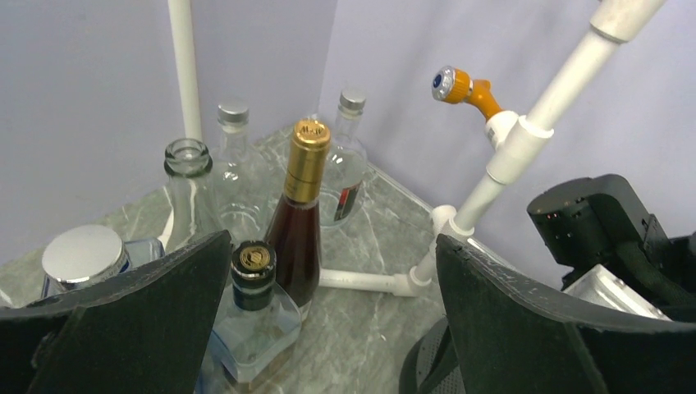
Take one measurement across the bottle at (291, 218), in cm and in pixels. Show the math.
Real size: about 4.1 cm
Edges: (272, 217), (318, 220)
Apparent size = sqrt((318 - 272)^2 + (220 - 217)^2) = 46 px
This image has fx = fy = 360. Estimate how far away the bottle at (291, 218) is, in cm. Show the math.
Distance from the camera = focal length * real size / apparent size = 360 * 4.1 / 46 = 32.1 cm
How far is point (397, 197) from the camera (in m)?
0.692
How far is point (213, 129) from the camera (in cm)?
61.1
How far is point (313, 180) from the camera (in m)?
0.274
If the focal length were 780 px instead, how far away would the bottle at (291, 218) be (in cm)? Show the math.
Distance from the camera = focal length * real size / apparent size = 780 * 4.1 / 46 = 69.5 cm
